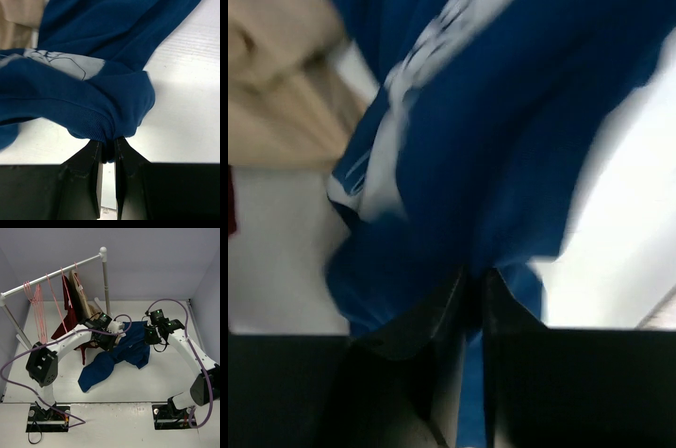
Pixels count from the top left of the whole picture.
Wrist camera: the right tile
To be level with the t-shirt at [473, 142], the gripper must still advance 1.7 inches.
